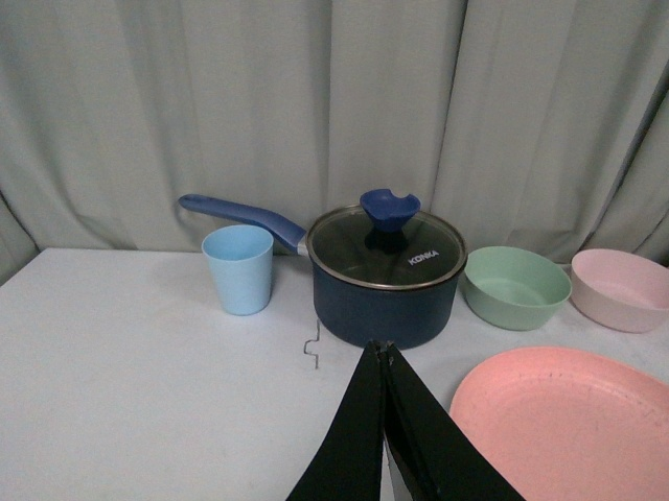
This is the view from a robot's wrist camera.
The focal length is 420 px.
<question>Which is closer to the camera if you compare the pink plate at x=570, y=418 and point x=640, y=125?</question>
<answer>The pink plate at x=570, y=418</answer>
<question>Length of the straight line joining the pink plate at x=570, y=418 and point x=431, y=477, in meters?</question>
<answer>0.37 meters</answer>
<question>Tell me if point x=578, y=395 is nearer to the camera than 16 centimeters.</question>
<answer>No</answer>
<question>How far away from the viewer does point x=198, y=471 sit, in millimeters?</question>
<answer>328 millimeters</answer>
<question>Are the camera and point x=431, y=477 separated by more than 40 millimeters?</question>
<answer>Yes</answer>
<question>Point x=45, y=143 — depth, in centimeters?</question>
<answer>48 centimeters</answer>
